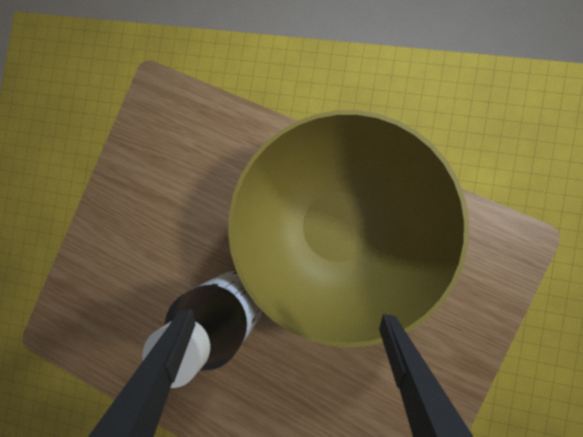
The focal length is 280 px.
estimated depth of the bowl at x=348, y=227 (m) ... 0.25
distance between the bowl at x=348, y=227 and the bottle at x=215, y=324 (m) ... 0.14
the bottle at x=215, y=324 depth value (m) ... 0.16
camera range to the spot at pixel x=556, y=426 (m) ... 0.23
depth order the spot at pixel x=132, y=288 vs the spot at pixel x=1, y=27 - farther ... spot at pixel x=1, y=27
camera range to the spot at pixel x=140, y=1 (m) ... 0.99
